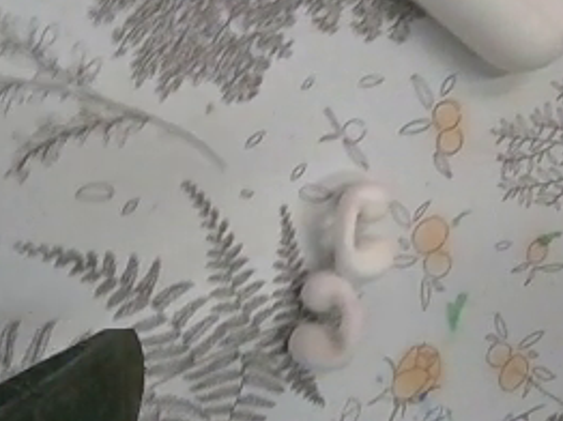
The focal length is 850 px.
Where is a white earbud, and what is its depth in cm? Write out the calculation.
Location: (321, 344)
Endpoints: (316, 370), (340, 277)
Span in pixels = sqrt((340 - 316)^2 + (370 - 277)^2) = 96 px
Real span ≈ 2.7 cm
Depth = focal length * real span / span in pixels = 850 * 2.7 / 96 = 23.9 cm
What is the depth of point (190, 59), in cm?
21.4
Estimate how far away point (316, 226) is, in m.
0.240
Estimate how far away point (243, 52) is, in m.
0.221
